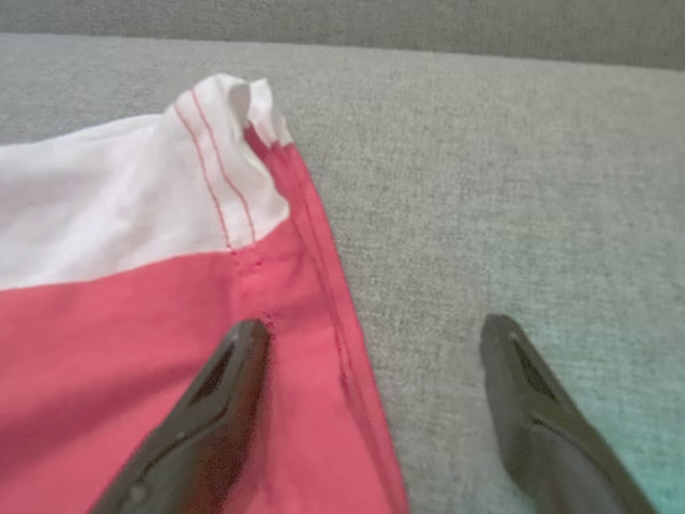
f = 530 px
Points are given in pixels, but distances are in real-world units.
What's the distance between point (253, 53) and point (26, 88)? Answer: about 77 mm
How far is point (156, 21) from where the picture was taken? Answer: about 309 mm
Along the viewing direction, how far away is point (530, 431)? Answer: about 78 mm
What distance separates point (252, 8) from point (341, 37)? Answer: about 50 mm
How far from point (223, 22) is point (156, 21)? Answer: about 39 mm
